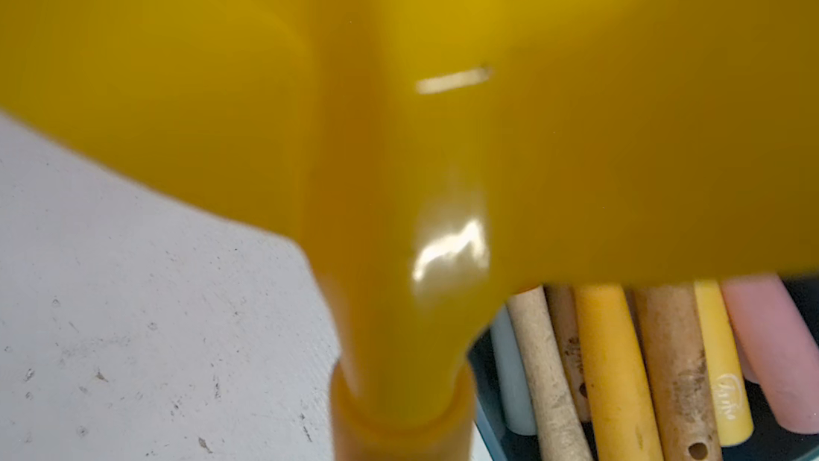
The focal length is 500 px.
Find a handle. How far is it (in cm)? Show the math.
Pixel: (624, 422)
Endpoints: (588, 396), (647, 385)
Apparent size = √((647 − 588)² + (396 − 385)²) = 60 px
Actual size ≈ 2.3 cm
Depth = focal length × actual size / apparent size = 500 × 2.3 / 60 = 19.2 cm
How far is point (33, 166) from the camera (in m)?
0.222
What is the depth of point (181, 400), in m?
0.264
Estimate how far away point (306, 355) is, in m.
0.259
